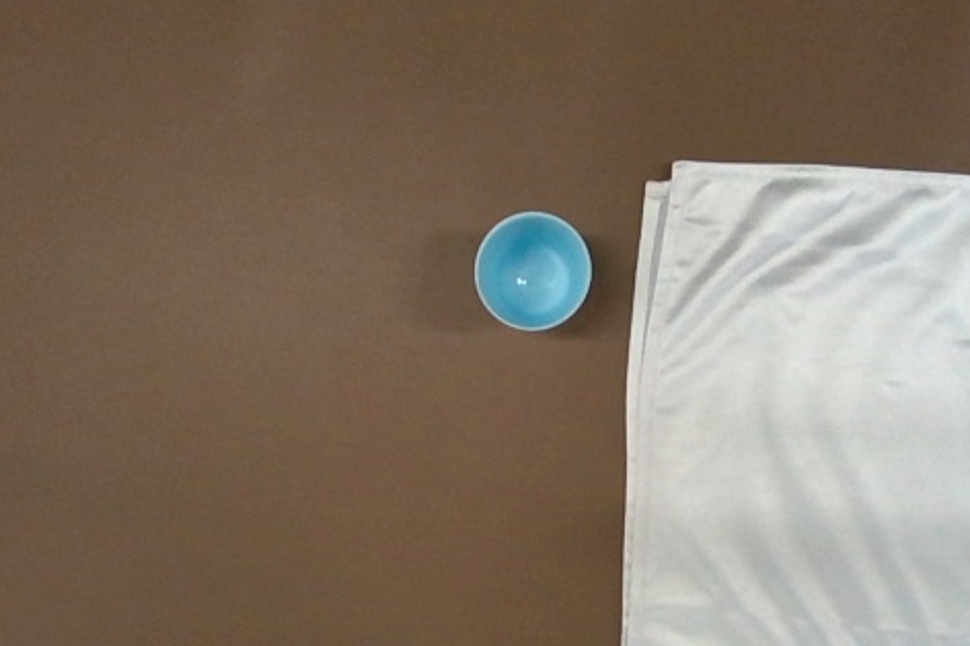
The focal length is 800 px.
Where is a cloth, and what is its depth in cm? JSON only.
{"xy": [890, 367], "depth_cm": 59.4}
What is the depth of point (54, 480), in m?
0.64
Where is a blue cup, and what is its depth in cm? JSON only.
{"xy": [533, 262], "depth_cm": 59.6}
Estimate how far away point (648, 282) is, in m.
0.60
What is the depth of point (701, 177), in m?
0.59
